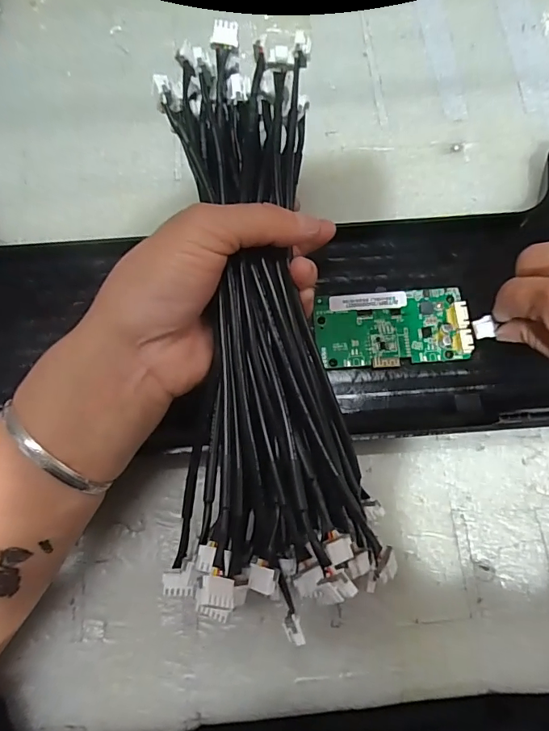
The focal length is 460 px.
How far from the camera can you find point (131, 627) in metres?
0.251

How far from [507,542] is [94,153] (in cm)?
37.8

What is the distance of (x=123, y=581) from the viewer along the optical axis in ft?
0.844

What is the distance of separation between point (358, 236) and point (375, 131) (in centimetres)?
9.6

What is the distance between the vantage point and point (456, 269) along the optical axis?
0.299 m

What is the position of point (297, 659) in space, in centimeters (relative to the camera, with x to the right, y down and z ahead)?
(1.2, 15.8, 24.4)

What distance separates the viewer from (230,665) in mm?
244

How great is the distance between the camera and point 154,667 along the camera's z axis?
0.244m

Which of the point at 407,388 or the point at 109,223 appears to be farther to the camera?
the point at 109,223

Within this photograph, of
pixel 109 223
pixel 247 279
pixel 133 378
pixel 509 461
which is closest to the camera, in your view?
pixel 133 378

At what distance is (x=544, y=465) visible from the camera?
0.273 m

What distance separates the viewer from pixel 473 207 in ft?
1.042

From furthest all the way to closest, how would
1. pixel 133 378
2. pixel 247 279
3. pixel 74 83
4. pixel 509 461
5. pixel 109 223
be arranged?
1. pixel 74 83
2. pixel 109 223
3. pixel 509 461
4. pixel 247 279
5. pixel 133 378

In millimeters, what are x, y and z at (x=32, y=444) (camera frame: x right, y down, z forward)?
(-96, 32, 181)

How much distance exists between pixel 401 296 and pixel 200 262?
0.520ft

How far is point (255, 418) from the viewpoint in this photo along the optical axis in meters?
0.201

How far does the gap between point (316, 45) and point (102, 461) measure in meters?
0.349

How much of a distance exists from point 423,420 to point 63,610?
0.769 ft

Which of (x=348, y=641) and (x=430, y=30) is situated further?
(x=430, y=30)

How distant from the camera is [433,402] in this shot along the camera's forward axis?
282mm

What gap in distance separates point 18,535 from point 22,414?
0.164 ft

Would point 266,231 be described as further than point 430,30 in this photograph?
No

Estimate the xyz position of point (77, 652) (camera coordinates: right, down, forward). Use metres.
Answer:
(-0.107, 0.156, 0.247)
